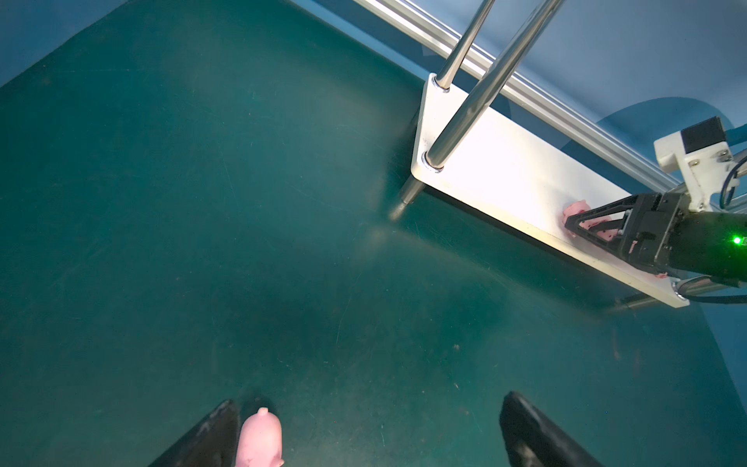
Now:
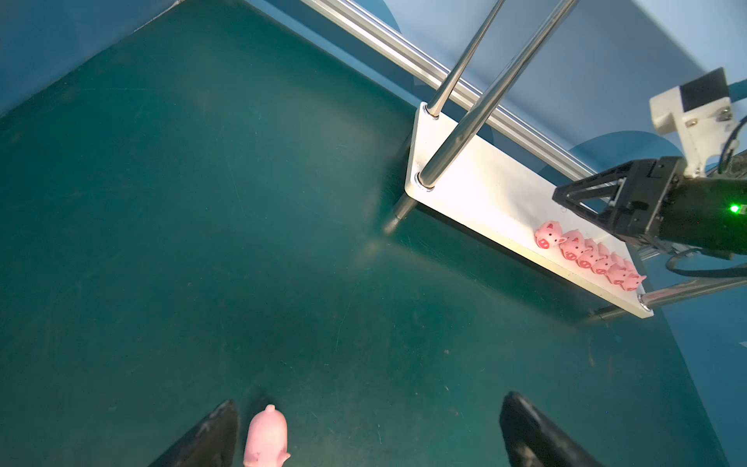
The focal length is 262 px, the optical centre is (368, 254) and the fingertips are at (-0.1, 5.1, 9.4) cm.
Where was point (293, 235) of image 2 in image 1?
[291, 224]
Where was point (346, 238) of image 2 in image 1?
[347, 226]
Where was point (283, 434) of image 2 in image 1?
[277, 438]
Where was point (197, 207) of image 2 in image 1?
[187, 196]
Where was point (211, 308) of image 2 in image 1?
[201, 303]
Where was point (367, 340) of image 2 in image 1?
[370, 335]
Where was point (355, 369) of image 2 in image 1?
[357, 366]
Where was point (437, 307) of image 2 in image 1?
[446, 298]
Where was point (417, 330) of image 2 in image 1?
[424, 324]
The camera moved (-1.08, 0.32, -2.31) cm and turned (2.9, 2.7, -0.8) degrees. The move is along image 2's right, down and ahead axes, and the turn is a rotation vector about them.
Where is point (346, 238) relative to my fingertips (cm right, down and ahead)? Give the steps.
Match in image 1: (347, 226)
Lens distortion: small
With the camera's turn undone = (347, 226) rotated by (-2.9, -2.7, 0.8) degrees = (335, 239)
Shift in x = 335 − 346 = -11 px
Pixels from centre = 335 − 368 = -33 px
Depth = (focal length × move right − pixels from centre × move ahead) / shift = (262 × (-1.08) − (-33) × (-2.31)) / (-11) = (-282.96 − 76.23) / (-11) = -359.19 / (-11) = 32.7 cm
Right of the camera ≈ -2.8 cm
Down from the camera ≈ -1.8 cm
Offset = (right, down, depth) − fingertips = (-2.8, -1.8, 32.7) − (-0.1, 5.1, 9.4) = (-2.7, -6.9, 23.3) cm
Would closing now pinch that exact spot? no
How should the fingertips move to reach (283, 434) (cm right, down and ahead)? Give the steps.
Match in image 1: (277, 438)
Lens distortion: small
With the camera's turn undone = (277, 438) rotated by (-2.9, -2.7, 0.8) degrees = (256, 461)
Shift in x = 256 − 283 = -27 px
Pixels from centre = 256 − 368 = -112 px
Depth = (focal length × move right − pixels from centre × move ahead) / shift = (262 × (-1.08) − (-112) × (-2.31)) / (-27) = (-282.96 − 258.72) / (-27) = -541.68 / (-27) = 20.1 cm
Right of the camera ≈ -6.5 cm
Down from the camera ≈ 12.8 cm
Offset = (right, down, depth) − fingertips = (-6.5, 12.8, 20.1) − (-0.1, 5.1, 9.4) = (-6.4, 7.7, 10.7) cm
Would closing now pinch that exact spot? no
